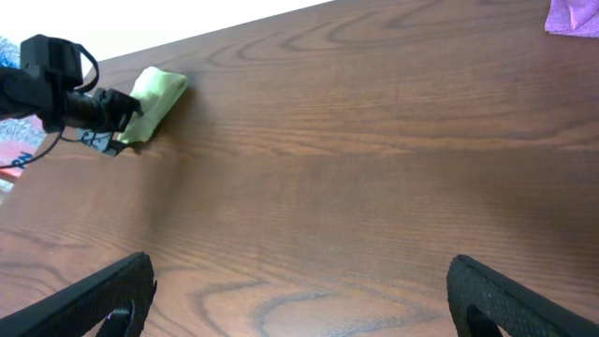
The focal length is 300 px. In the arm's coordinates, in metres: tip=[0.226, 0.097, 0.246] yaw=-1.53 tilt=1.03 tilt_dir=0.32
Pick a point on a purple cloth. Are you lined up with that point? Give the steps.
Purple cloth: pixel (573, 19)
Going straight down, the gripper lands at: (406, 326)
Offset right in the image ≈ 0.240 m
Offset up in the image ≈ 0.302 m
Image right, in the arm's axes = (cos(yaw), sin(yaw)) = (cos(-1.53), sin(-1.53)) = (0.041, -0.999)
Image up, in the arm's axes = (-sin(yaw), cos(yaw)) = (0.999, 0.041)
Move = offset right · image right + offset up · image up = 0.240 · (0.041, -0.999) + 0.302 · (0.999, 0.041) = (0.312, -0.227) m
Goal = tip + move = (0.226, 0.097) + (0.312, -0.227) = (0.538, -0.130) m
Length of the move = √(0.312² + (-0.227)²) = 0.386 m
Lined up (within 0.02 m)? 0.386 ≥ 0.02, so no
